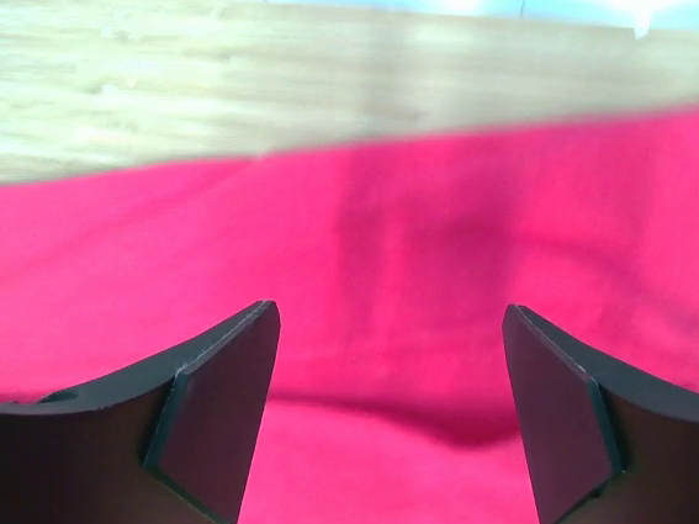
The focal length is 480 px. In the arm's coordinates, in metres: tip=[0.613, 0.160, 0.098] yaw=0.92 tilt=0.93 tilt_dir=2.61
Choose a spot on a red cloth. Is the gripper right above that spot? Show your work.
Red cloth: pixel (392, 249)
Where the gripper would land: (414, 302)
Gap right in the picture ≈ -0.010 m
Gap up in the picture ≈ 0.024 m
Picture right, in the arm's axes = (cos(yaw), sin(yaw)) = (cos(0.92), sin(0.92)) = (0.606, 0.796)
Picture up, in the arm's axes = (-sin(yaw), cos(yaw)) = (-0.796, 0.606)
Move = gap right × picture right + gap up × picture up = -0.010 × (0.606, 0.796) + 0.024 × (-0.796, 0.606) = (-0.025, 0.007) m
New position = tip + move = (0.613, 0.160) + (-0.025, 0.007) = (0.588, 0.167) m
Distance to move = √((-0.025)² + 0.007²) = 0.026 m
Lined up (within 0.02 m)? 0.026 ≥ 0.02, so no
